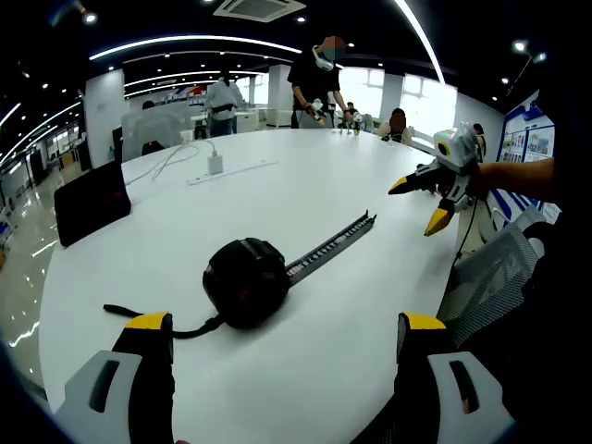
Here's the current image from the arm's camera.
How far apart are the point at (x=281, y=309) and the point at (x=351, y=145) in real space, point to point? Don't use digits.
Answer:
one hundred six centimetres
Are the camera and the point at (x=122, y=223) separated by more than 10 centimetres?
Answer:
yes
Give an estimate of the distance between the point at (x=225, y=132) and the point at (x=185, y=340). Don't use digits.
Answer:
three hundred seventeen centimetres
Ranking the point at (x=351, y=145) and the point at (x=185, y=340) by distance from the camera, which comes out farther?
Answer:
the point at (x=351, y=145)
What's farther from the viewpoint: the point at (x=264, y=58) or the point at (x=435, y=103)?
Answer:
the point at (x=264, y=58)
the depth at the point at (x=225, y=132)? Don't use digits.
Answer:
two hundred seventy-four centimetres
distance from camera to the point at (x=281, y=309)? Don't use digits.
Answer:
twenty-two centimetres
